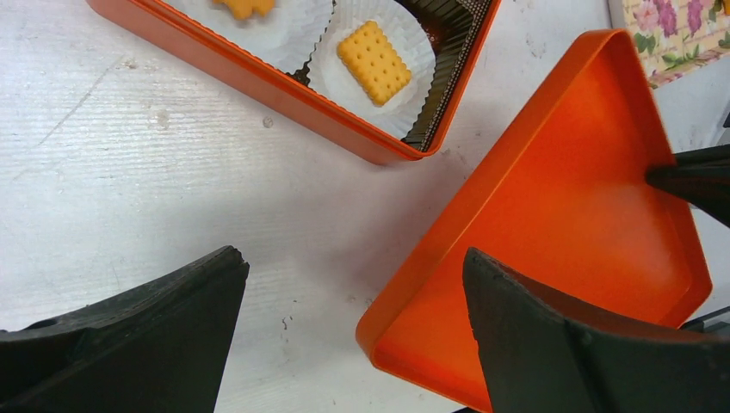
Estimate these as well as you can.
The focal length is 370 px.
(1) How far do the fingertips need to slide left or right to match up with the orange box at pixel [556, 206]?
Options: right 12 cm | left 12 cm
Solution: right 12 cm
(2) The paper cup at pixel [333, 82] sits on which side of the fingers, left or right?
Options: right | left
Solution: left
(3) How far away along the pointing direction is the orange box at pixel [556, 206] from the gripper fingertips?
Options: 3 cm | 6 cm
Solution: 6 cm
